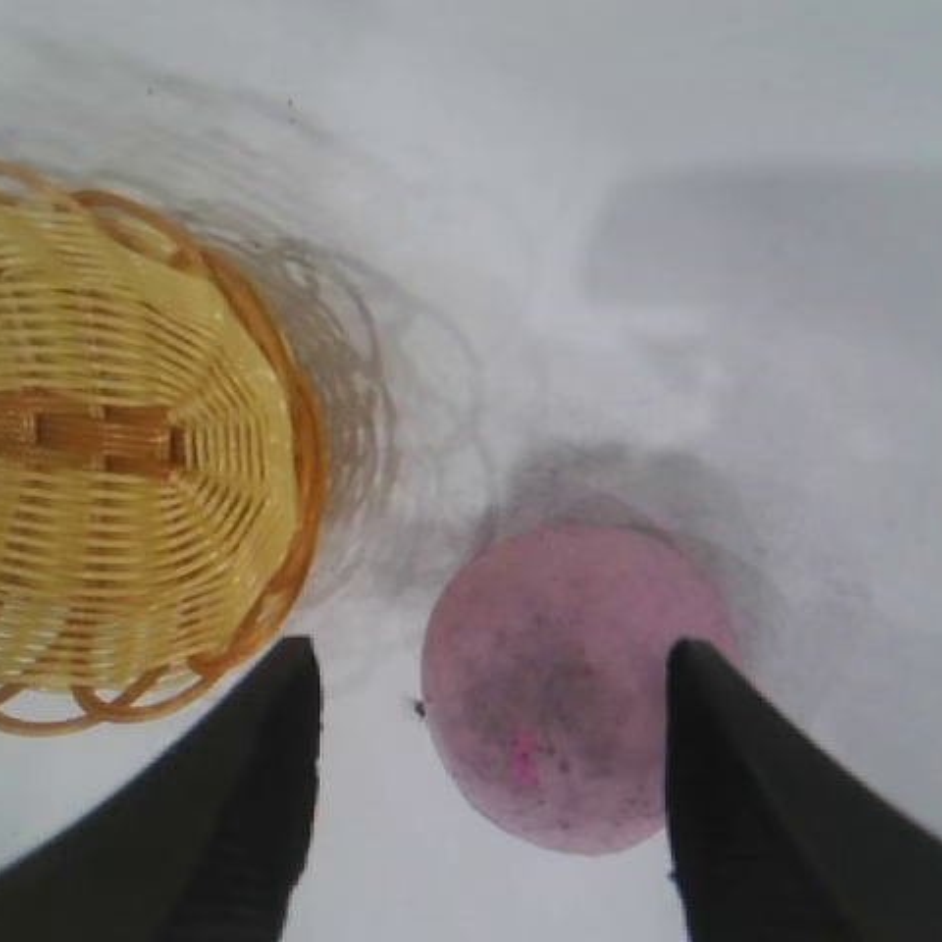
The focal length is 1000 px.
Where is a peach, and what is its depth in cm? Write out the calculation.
Location: (574, 683)
Opposite edges: (502, 826), (628, 526)
Apparent size = √((628 − 502)² + (826 − 526)²) = 325 px
Actual size ≈ 6.2 cm
Distance = focal length × actual size ÷ apparent size = 1000 × 6.2 ÷ 325 = 19.1 cm
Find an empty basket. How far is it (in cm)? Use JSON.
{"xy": [59, 442], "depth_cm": 24.0}
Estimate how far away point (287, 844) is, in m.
0.11
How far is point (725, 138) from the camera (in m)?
0.21
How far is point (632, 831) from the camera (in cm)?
17.9
